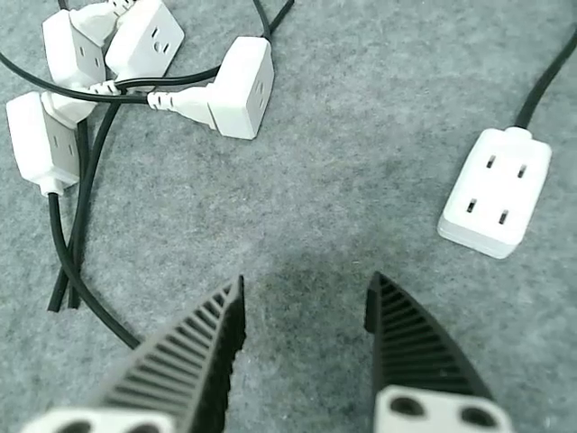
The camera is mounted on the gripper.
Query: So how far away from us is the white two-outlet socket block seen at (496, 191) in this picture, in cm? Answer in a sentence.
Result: The z-distance from the camera to the white two-outlet socket block seen at (496, 191) is 16.1 centimeters.
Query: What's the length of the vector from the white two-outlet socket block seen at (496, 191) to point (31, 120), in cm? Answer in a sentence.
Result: A straight line from the white two-outlet socket block seen at (496, 191) to point (31, 120) would be 23.2 centimeters long.
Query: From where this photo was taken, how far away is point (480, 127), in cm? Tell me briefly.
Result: Measured from the camera, point (480, 127) is 19.6 centimeters away.
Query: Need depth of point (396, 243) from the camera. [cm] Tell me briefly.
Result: The z-distance from the camera to point (396, 243) is 18.1 centimeters.
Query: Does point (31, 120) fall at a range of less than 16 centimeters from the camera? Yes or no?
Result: no
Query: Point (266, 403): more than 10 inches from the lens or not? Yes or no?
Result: no
